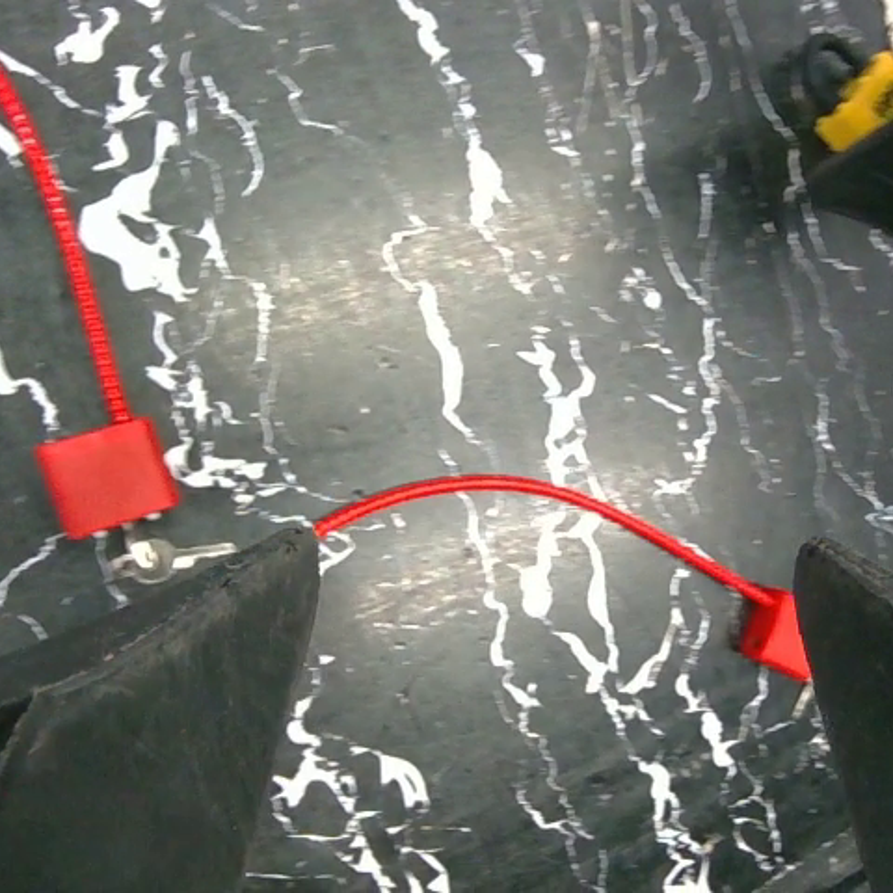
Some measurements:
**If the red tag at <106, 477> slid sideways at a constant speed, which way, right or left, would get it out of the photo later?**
Right.

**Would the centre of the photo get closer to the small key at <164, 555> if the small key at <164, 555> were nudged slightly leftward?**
No.

